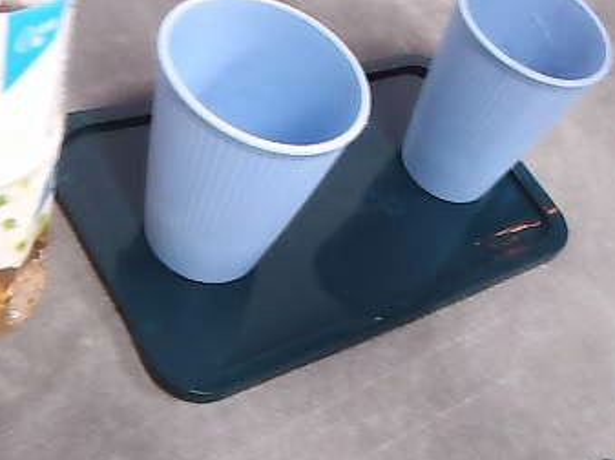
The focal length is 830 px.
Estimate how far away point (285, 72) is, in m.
0.36
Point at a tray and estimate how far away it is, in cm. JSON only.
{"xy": [375, 254], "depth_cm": 43.5}
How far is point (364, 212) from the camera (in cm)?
44.9
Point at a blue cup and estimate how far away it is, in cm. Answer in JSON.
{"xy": [471, 121], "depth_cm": 42.2}
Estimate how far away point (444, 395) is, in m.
0.41
